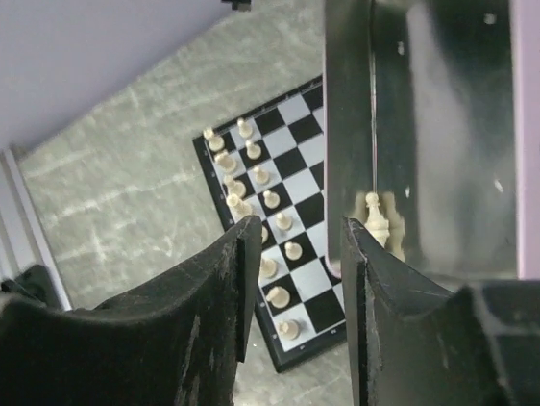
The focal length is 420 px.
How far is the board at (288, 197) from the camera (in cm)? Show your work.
Physical size ≈ 28.3 cm
Edges: (267, 102), (323, 351)
Apparent size = √((323 - 267)² + (351 - 102)²) = 255 px
Distance = focal length × physical size / apparent size = 420 × 28.3 / 255 = 46.6 cm
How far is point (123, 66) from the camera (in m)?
0.583
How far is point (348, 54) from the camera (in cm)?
27.3
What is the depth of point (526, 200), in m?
0.177
